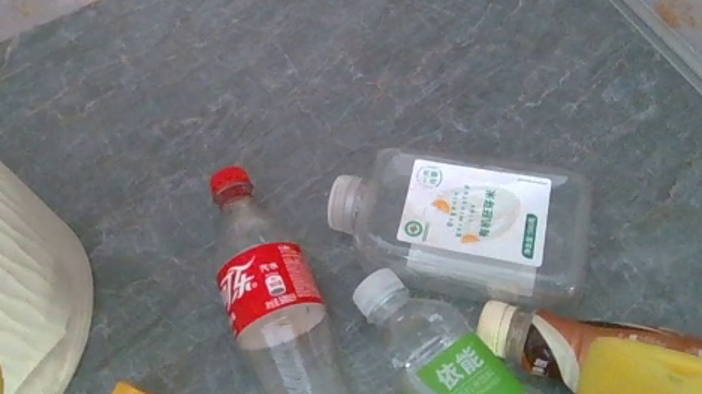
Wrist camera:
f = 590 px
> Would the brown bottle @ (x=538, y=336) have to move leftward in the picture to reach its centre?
Yes.
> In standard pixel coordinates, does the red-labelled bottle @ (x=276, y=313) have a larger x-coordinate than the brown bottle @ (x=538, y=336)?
No.
